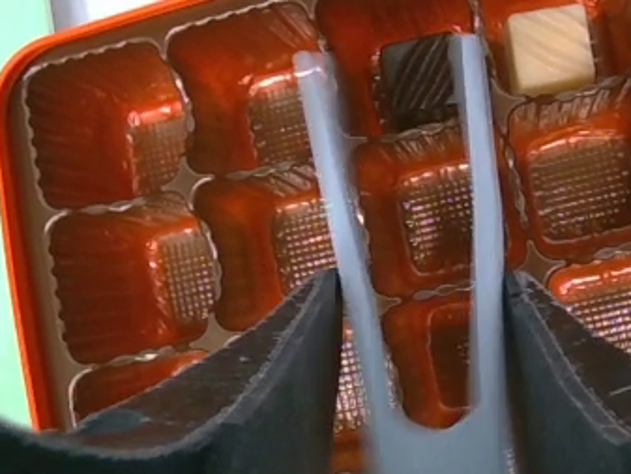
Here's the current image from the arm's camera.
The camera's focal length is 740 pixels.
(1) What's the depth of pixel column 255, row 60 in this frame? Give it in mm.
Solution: 220 millimeters.
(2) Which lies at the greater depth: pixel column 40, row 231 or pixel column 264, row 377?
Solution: Pixel column 40, row 231.
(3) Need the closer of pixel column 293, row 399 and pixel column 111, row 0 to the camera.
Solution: Pixel column 293, row 399.
